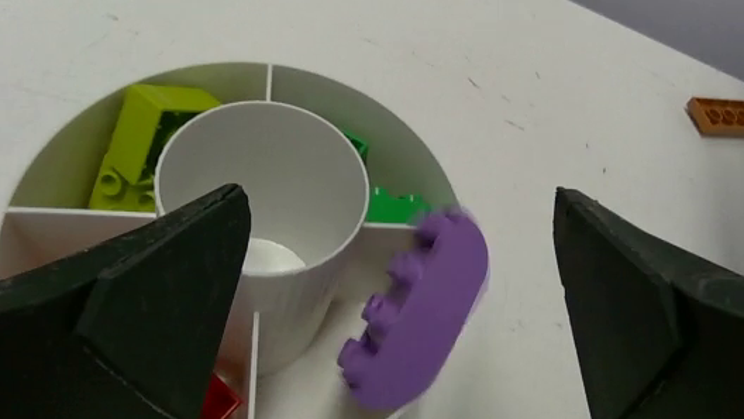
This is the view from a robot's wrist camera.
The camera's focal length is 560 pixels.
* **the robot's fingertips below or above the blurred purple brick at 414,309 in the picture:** Above.
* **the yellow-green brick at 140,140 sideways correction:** Left by 9.5 centimeters.
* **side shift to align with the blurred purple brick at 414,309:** Right by 0.5 centimeters.
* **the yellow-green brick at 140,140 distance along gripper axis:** 4.3 centimeters.
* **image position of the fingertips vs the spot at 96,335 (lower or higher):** Higher.
